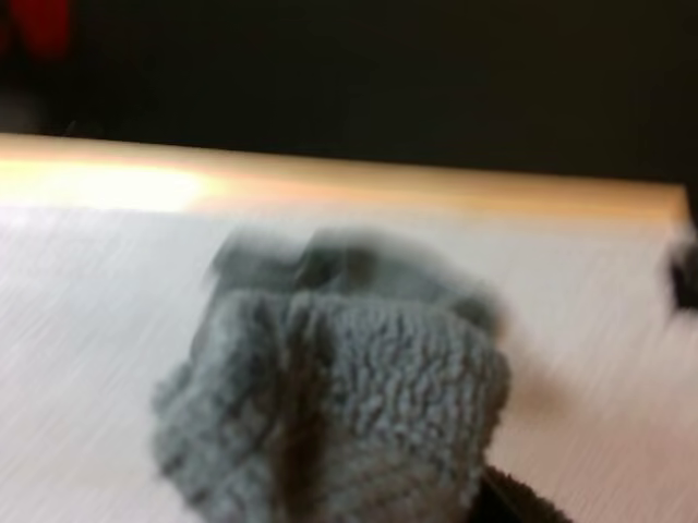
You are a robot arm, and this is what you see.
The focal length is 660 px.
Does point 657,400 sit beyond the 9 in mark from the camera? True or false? True.
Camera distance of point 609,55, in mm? Looks like 750 mm.
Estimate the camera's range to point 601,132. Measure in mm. It's 700 mm away.
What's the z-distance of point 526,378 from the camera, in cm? 53.1 cm from the camera.
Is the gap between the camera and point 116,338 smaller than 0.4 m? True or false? False.
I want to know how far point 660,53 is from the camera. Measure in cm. Around 75.9 cm.
